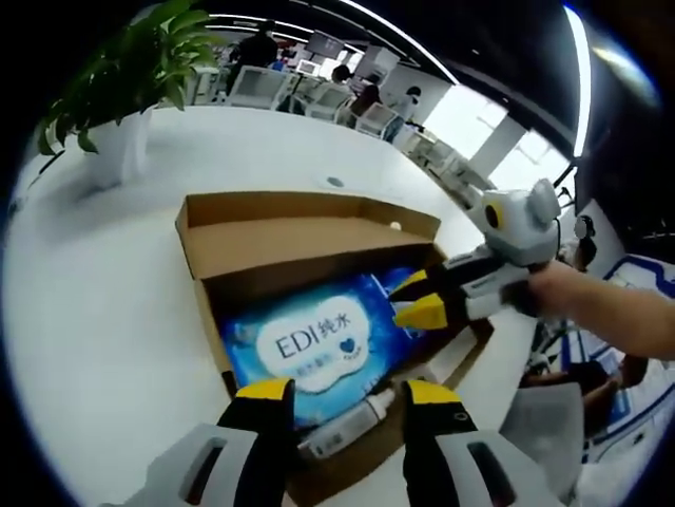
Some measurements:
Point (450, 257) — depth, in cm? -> 51.3
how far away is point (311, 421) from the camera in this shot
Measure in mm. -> 152
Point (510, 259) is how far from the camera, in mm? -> 169
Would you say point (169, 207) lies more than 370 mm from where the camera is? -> Nope.
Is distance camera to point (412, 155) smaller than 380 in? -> Yep.
